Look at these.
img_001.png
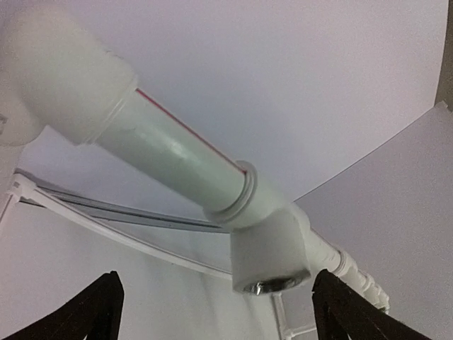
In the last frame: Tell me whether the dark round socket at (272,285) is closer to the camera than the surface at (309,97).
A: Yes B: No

A

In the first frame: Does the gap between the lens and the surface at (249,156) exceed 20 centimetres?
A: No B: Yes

B

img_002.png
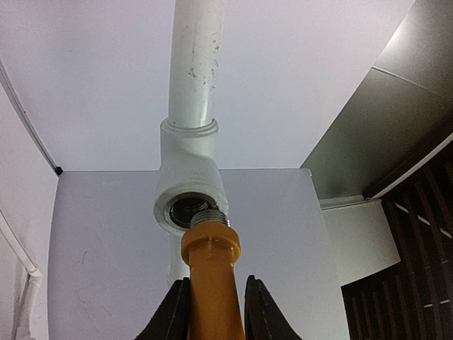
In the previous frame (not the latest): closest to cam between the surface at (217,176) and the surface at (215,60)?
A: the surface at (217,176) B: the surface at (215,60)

A

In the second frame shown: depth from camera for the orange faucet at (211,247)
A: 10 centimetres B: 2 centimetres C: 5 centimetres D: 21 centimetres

A

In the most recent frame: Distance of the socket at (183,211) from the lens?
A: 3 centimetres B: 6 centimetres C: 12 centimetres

C

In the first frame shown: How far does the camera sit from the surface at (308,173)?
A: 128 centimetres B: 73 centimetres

B

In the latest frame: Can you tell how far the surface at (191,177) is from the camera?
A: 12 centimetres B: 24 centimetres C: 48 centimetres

A

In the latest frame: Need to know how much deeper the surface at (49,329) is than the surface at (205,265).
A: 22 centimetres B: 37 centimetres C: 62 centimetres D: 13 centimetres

B

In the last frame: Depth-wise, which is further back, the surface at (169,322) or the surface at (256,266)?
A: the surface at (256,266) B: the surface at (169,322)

A

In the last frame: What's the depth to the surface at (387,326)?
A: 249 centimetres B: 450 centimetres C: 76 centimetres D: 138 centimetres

D

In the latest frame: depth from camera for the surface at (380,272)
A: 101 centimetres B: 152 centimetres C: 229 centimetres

B

